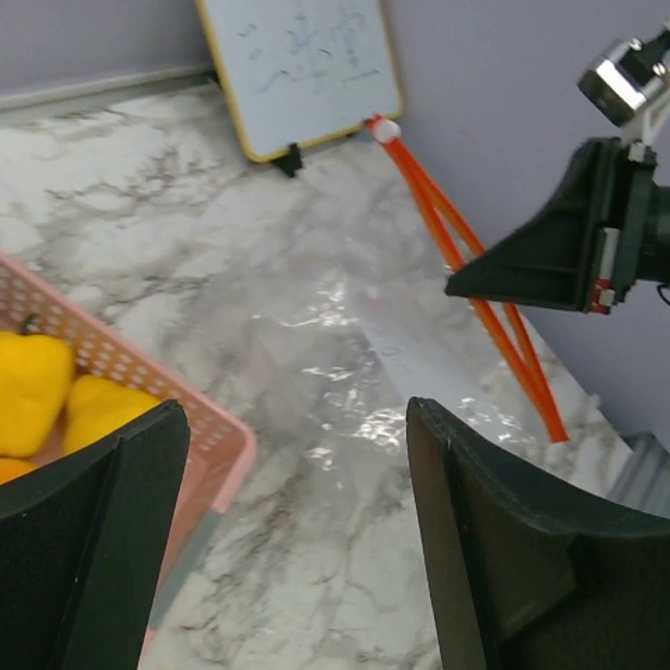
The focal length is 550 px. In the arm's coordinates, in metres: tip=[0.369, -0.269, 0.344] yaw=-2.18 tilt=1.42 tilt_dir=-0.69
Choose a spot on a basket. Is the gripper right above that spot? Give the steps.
Basket: pixel (11, 292)
Going straight down, the gripper lands at: (112, 568)
Gap right in the image ≈ -0.111 m
Gap up in the image ≈ 0.175 m
Image right, in the arm's axes = (cos(yaw), sin(yaw)) = (cos(-2.18), sin(-2.18)) = (-0.572, -0.820)
Image up, in the arm's axes = (-sin(yaw), cos(yaw)) = (0.820, -0.572)
Move = gap right × image right + gap up × image up = -0.111 × (-0.572, -0.820) + 0.175 × (0.820, -0.572) = (0.207, -0.009) m
Goal = tip + move = (0.369, -0.269) + (0.207, -0.009) = (0.576, -0.278) m
Length of the move = √(0.207² + (-0.009)²) = 0.207 m
Lined up (within 0.02 m)? 0.207 ≥ 0.02, so no
